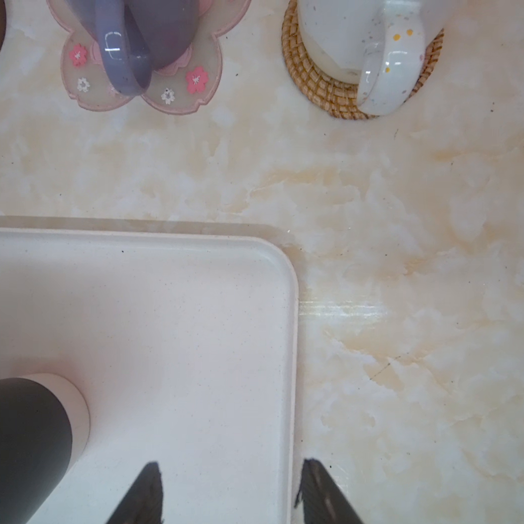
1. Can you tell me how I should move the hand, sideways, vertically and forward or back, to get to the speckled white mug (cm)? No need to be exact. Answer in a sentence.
The move that takes the tool tip to the speckled white mug, in its own frame, is 7 centimetres to the right, 12 centimetres up and 15 centimetres forward.
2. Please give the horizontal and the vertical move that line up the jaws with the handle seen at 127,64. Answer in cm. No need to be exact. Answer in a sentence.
Lining the jaws up with the handle seen at 127,64 requires a translation of 6 centimetres to the left and 11 centimetres up.
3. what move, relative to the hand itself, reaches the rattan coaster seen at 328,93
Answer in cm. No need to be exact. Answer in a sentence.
My fingers reach the rattan coaster once I move 7 centimetres to the right, 10 centimetres up and 20 centimetres forward.
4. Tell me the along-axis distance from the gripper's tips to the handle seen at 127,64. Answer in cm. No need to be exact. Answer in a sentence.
Depth-wise, along the approach, the handle seen at 127,64 lies in front of the fingers by 15 centimetres.
